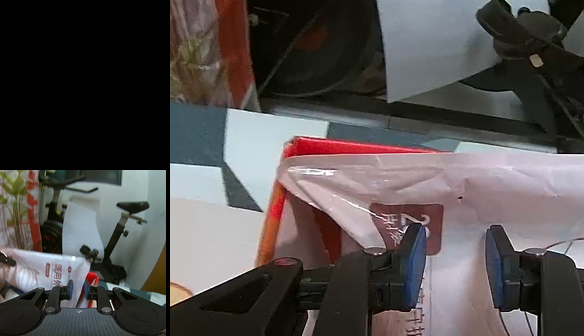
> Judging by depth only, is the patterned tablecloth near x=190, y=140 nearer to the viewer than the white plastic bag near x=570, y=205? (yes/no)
No
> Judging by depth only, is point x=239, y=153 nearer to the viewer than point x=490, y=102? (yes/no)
Yes
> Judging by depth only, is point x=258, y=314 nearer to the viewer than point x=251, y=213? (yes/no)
Yes
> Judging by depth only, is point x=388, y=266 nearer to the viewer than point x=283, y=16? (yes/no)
Yes
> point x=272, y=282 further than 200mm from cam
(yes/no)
No
